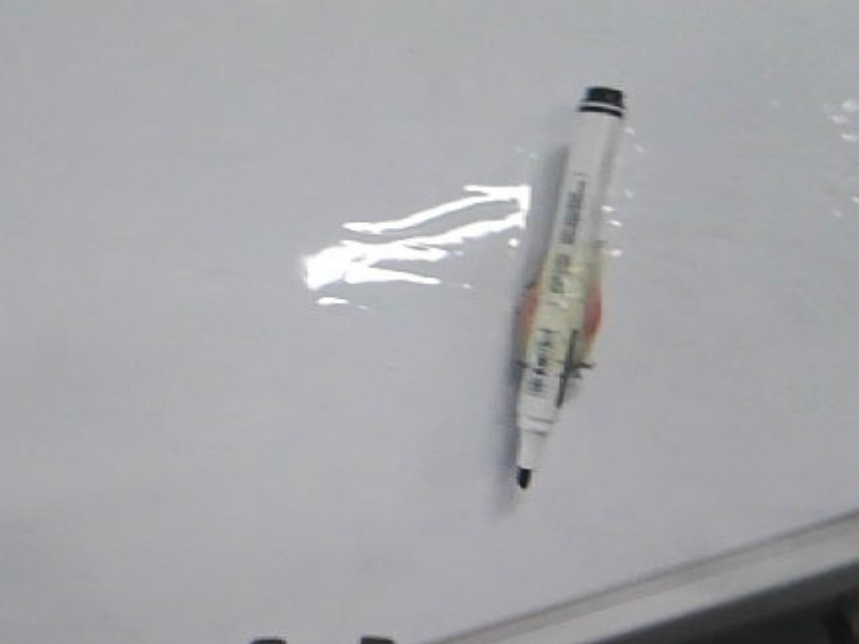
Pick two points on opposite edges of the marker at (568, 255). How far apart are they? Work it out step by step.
Real size ≈ 13.2 cm
Edges: (541, 462), (590, 89)
Size in the image = √((590 - 541)² + (462 - 89)²) = 376 px
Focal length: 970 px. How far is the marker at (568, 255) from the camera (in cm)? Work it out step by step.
Distance from the camera = focal length · real size / size in the image = 970 · 13.2 / 376 = 34.1 cm
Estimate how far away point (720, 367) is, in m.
0.363
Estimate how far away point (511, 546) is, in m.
0.366
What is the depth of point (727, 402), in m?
0.365
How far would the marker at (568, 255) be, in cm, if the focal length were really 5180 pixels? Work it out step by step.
Distance from the camera = focal length · real size / size in the image = 5180 · 13.2 / 376 = 181.9 cm
